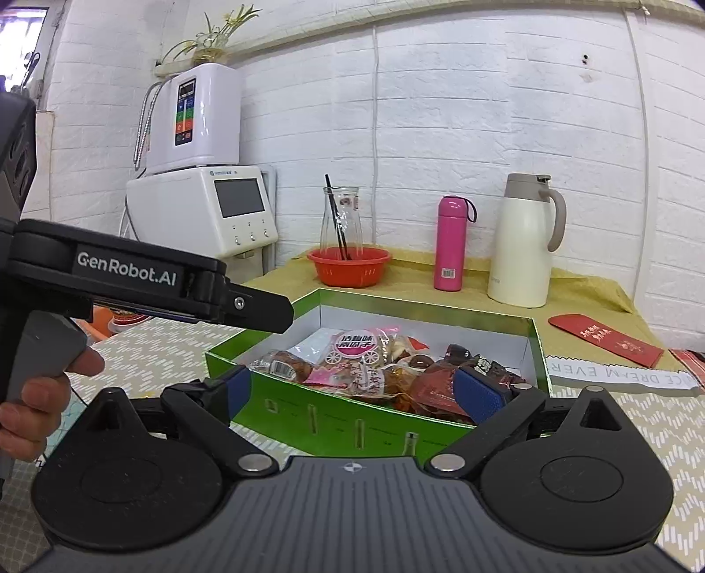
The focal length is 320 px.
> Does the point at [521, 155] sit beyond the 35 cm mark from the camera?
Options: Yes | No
Yes
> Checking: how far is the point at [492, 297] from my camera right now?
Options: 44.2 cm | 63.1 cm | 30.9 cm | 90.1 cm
63.1 cm
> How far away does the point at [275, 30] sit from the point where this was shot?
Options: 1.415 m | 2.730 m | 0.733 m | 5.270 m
0.733 m
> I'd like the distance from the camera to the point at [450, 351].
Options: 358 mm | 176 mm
358 mm
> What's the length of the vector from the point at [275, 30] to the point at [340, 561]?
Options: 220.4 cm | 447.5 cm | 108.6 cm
108.6 cm
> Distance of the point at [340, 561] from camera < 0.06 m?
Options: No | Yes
Yes
